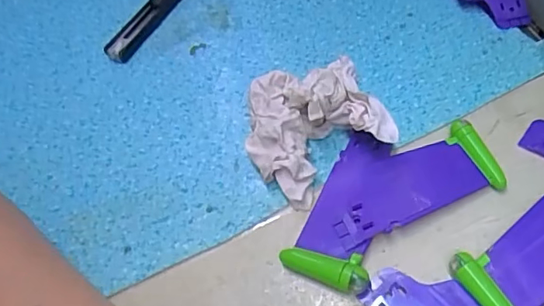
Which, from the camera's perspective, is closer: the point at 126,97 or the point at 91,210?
the point at 91,210

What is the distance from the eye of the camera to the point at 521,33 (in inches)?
12.37

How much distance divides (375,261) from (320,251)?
0.089 ft

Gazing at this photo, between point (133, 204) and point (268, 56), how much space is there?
0.121m

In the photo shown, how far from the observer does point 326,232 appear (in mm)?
262

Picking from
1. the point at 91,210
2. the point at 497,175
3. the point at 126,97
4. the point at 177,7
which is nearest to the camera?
the point at 497,175

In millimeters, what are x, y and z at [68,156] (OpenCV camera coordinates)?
(-113, 1, 328)

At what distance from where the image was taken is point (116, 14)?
0.384 m

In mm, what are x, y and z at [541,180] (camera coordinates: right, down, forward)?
(139, 14, 259)

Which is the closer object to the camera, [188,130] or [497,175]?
[497,175]

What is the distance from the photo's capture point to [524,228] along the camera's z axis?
9.57 inches

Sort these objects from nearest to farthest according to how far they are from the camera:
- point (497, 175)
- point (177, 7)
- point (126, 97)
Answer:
point (497, 175) < point (126, 97) < point (177, 7)

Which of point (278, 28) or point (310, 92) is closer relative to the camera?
point (310, 92)

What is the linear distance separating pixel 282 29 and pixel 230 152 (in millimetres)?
98

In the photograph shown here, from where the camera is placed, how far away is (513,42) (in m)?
0.312

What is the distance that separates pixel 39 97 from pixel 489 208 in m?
0.276

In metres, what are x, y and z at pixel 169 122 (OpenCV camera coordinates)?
(-0.058, -0.019, 0.329)

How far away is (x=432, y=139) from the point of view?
0.282 meters

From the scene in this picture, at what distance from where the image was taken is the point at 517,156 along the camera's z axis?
0.273 metres

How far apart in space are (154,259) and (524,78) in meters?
0.227

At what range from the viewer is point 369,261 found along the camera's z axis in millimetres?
254

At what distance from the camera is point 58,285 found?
24.0 centimetres

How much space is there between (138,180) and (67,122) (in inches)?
2.64
